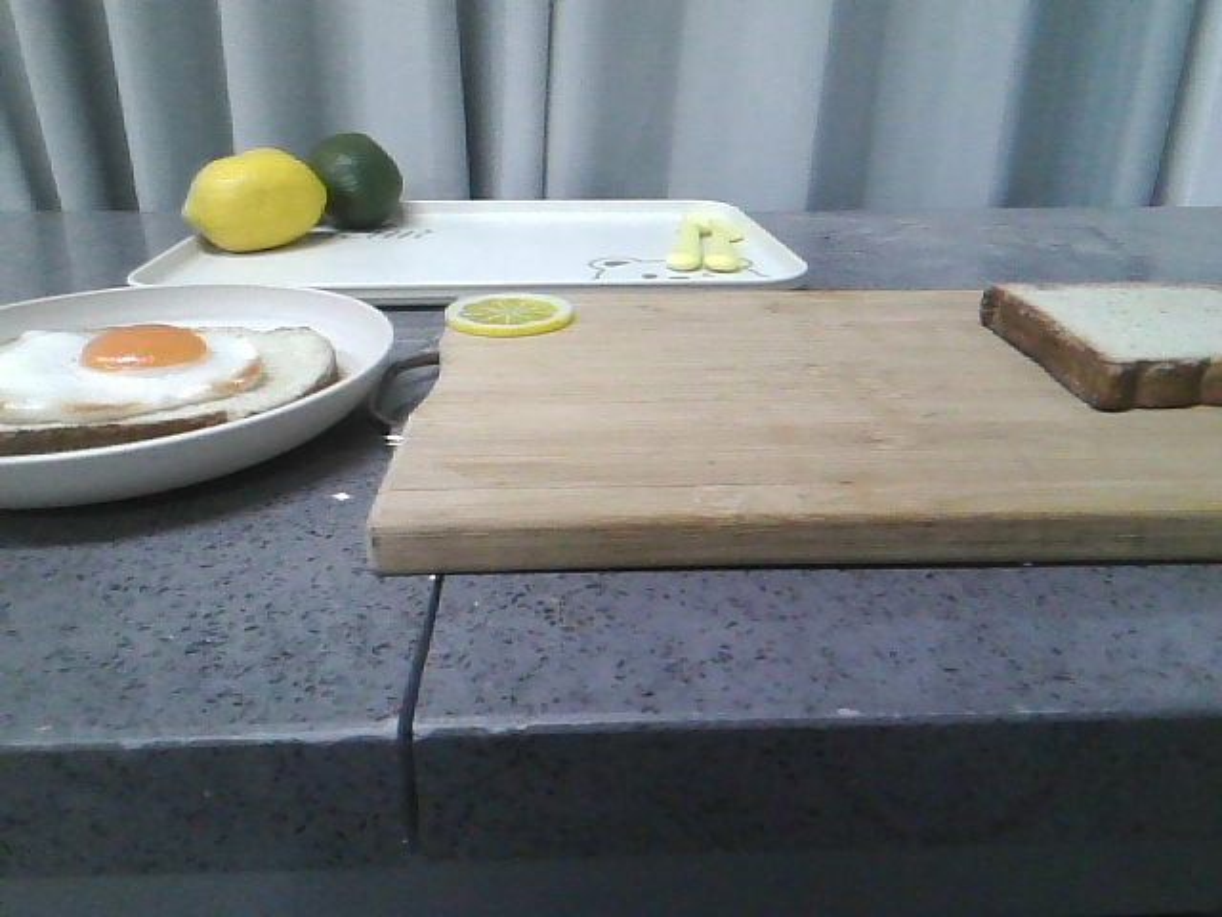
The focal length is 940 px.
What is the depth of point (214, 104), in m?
0.828
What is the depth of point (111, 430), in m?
0.307
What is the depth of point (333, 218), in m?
0.670
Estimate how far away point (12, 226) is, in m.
0.773
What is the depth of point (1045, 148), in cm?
88.3
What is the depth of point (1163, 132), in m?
0.816
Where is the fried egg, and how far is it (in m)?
(126, 363), 0.333 m
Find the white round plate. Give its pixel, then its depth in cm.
(168, 461), 27.6 cm
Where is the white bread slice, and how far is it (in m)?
(1114, 363), 0.321 m
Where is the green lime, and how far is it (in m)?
(365, 182), 0.657 m
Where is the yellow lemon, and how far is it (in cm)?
(247, 199), 58.9 cm
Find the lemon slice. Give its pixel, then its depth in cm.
(547, 316), 41.2 cm
